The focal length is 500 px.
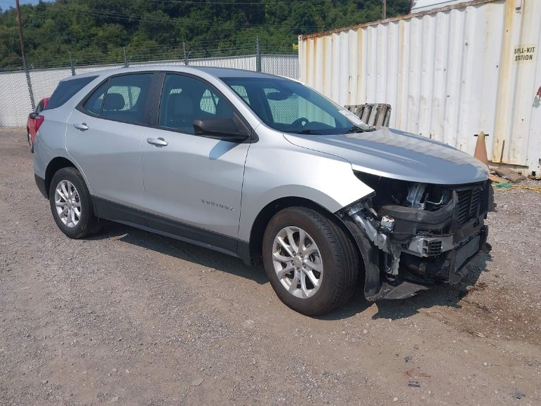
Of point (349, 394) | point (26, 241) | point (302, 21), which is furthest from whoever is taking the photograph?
point (302, 21)

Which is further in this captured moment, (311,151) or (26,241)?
(26,241)

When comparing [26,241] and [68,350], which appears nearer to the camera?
[68,350]

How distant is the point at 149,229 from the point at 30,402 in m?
2.13

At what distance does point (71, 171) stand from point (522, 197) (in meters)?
6.00

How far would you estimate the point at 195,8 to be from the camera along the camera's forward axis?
174ft

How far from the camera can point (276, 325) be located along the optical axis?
12.1ft

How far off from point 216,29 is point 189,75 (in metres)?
49.5

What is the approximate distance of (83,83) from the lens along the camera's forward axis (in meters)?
5.50

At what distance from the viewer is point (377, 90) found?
9941 millimetres

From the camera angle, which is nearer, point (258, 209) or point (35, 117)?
point (258, 209)

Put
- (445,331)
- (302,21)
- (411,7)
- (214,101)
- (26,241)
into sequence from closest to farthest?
(445,331) → (214,101) → (26,241) → (411,7) → (302,21)

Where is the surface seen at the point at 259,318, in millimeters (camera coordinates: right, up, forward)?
(-84, -871, 3807)

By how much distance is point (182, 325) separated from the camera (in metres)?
3.71

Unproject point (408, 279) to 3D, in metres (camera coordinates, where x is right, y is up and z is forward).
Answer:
(0.99, -0.55, 3.58)

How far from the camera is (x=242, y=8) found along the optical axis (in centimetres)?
5280

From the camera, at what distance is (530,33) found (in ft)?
24.7

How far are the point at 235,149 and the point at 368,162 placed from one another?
43.5 inches

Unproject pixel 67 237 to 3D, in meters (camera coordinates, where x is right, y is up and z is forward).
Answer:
(-2.28, -0.38, 5.68)

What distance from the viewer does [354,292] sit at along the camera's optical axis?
4031 mm

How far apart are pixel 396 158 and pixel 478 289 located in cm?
154

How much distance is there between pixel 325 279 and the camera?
3530mm

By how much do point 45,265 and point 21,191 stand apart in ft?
13.0
